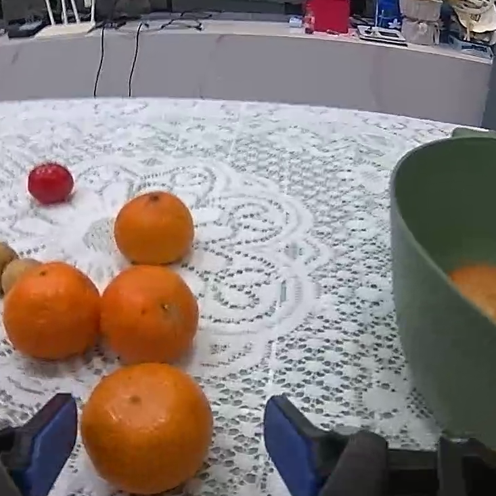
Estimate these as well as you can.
In which direction, left or right, would the large yellow-orange fruit at pixel (147, 420) need to slide to be horizontally centred in this wrist-camera image? Answer: Right
Is the width of the large yellow-orange fruit at pixel (147, 420) smaller than 20 mm? Answer yes or no. Answer: No
